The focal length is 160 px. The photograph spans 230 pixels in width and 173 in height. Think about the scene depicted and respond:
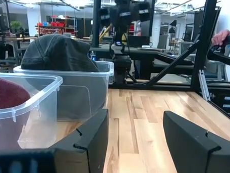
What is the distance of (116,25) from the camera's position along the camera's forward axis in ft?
2.102

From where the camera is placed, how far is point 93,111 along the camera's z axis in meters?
0.564

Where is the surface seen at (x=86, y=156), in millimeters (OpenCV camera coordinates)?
(-10, 25, 58)

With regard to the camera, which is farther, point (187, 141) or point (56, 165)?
point (187, 141)

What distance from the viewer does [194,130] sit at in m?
0.073

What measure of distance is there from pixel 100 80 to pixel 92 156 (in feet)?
1.492

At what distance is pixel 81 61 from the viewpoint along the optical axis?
0.549m

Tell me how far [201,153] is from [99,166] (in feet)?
0.157

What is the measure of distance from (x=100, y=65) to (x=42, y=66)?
0.706 ft

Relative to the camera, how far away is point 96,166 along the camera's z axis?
0.243 feet

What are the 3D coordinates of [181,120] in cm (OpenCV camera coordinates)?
(3.6, 1.8, 8.5)

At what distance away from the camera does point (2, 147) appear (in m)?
0.261

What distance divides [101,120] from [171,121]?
0.039m

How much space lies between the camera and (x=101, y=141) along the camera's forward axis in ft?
0.263

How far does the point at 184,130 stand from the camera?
0.076 meters

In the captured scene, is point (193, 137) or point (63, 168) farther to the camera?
point (193, 137)

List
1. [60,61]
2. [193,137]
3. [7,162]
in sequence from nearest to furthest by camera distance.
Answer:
1. [7,162]
2. [193,137]
3. [60,61]

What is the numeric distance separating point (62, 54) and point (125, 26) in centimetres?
27.6

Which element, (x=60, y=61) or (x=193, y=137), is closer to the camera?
(x=193, y=137)

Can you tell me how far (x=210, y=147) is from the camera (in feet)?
0.194

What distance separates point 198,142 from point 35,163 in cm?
6.0

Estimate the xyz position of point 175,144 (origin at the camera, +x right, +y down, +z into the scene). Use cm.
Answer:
(3.3, 3.1, 8.6)

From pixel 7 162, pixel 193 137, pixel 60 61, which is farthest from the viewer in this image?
pixel 60 61
